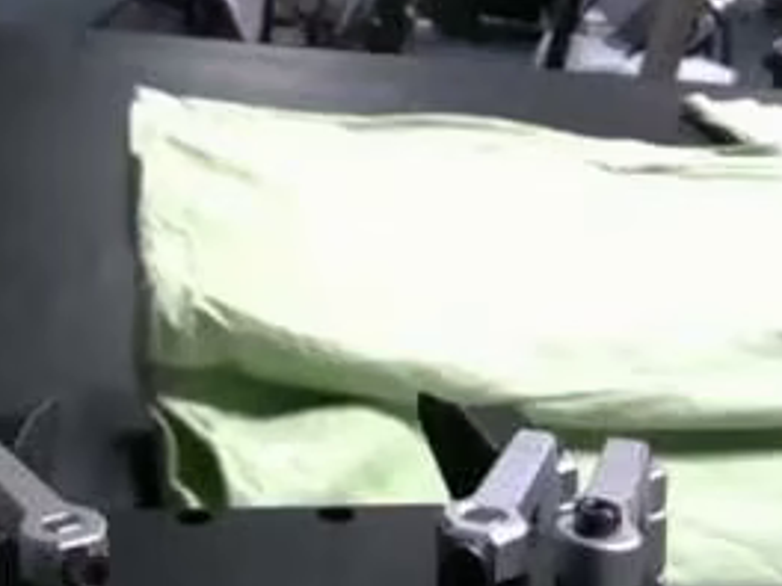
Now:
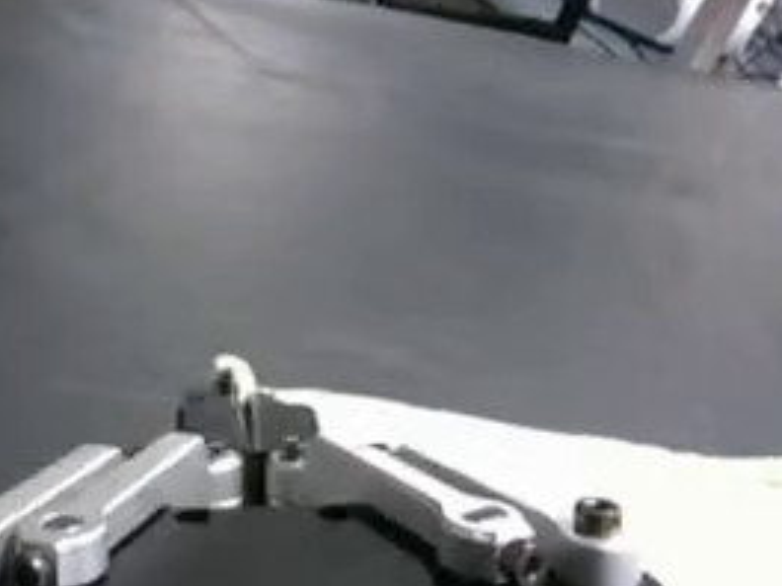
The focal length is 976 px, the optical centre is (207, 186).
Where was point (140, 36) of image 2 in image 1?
[66, 65]
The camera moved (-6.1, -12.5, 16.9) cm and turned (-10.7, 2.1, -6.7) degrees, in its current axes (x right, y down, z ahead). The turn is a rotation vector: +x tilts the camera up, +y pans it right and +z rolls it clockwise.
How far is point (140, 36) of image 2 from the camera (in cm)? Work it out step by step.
In image 1: (66, 65)
Lens distortion: small
Without the rotation = (66, 65) rotated by (10.7, -2.1, 6.7) degrees = (49, -147)
Parallax in y = -147 - 36 = -183 px
Pixels from centre = -147 - 186 = -333 px
Depth = (focal length * move down - pixels from centre * move ahead) / parallax = (976 * (-12.5) - (-333) * 16.9) / (-183) = (-12200 - (-5627.7)) / (-183) = -6572.3 / (-183) = 35.9 cm
